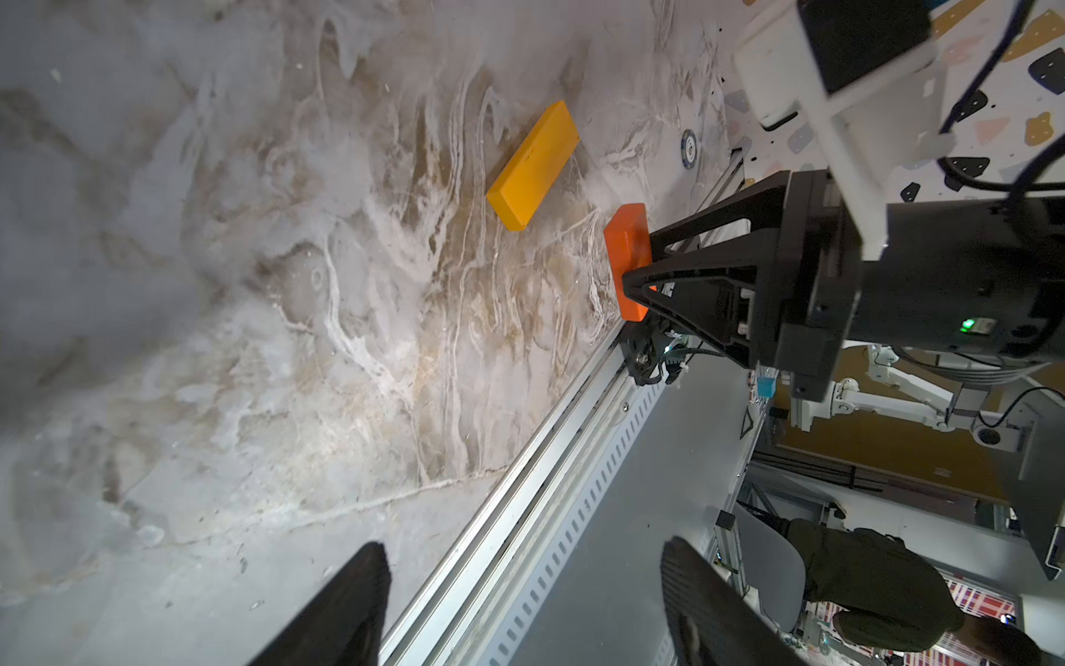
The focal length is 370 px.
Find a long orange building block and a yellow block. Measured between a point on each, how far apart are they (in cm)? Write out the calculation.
Long orange building block: pixel (627, 234), depth ≈ 20.7 cm
Yellow block: pixel (519, 188), depth ≈ 24.2 cm
Gap in the image plane ≈ 7.1 cm
Depth gap = 24.2 − 20.7 = 3.5 cm
Straight-line distance = √(gap in the image plane² + depth gap²) = √(7.1² + 3.5²) = 7.9 cm
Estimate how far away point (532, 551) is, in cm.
31.0
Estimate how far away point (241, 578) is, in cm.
16.7
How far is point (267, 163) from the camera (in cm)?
15.8
